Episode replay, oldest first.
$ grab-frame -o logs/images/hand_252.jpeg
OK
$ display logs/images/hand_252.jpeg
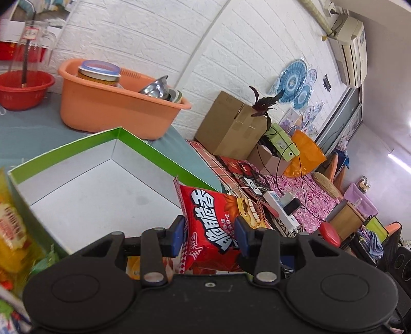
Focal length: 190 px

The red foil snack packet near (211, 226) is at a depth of 14cm.
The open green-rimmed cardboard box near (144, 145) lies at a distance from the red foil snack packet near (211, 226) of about 20cm.
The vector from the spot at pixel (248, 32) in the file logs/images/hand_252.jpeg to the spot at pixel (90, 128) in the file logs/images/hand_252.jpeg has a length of 68cm.
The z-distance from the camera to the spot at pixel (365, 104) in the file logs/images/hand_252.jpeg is 194cm.
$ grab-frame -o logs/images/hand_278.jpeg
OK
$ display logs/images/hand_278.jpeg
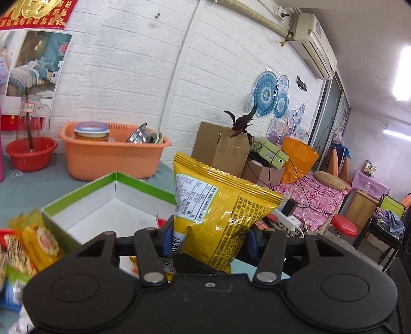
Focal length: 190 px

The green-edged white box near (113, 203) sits 38cm from the camera.
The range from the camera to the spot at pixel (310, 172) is 189cm.
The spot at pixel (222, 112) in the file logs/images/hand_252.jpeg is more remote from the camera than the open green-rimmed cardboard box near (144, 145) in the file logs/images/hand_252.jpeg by 47cm.
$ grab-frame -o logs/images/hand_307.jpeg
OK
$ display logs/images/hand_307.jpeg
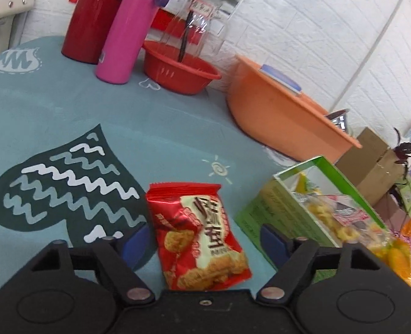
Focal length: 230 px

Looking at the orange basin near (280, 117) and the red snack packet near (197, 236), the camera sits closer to the red snack packet.
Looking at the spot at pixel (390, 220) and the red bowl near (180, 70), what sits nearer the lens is the red bowl near (180, 70).
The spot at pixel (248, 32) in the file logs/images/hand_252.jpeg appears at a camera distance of 60cm.
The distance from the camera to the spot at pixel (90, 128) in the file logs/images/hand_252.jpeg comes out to 33cm.
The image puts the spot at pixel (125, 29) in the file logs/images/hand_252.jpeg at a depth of 39cm.
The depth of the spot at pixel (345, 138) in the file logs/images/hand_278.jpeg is 287cm.
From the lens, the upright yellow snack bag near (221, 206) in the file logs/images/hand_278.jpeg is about 12cm away.
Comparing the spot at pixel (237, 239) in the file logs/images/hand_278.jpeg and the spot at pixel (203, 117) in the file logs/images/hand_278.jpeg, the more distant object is the spot at pixel (203, 117) in the file logs/images/hand_278.jpeg.
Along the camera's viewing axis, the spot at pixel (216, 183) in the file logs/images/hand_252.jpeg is 46cm out.
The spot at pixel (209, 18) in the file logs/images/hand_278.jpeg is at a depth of 64cm.
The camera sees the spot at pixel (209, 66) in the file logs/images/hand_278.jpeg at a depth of 77cm.
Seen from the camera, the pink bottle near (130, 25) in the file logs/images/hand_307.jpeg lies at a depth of 29cm.
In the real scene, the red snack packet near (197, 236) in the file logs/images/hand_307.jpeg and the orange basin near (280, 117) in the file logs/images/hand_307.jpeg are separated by 31cm, point to point.
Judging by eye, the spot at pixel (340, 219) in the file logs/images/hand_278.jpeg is 134cm from the camera.
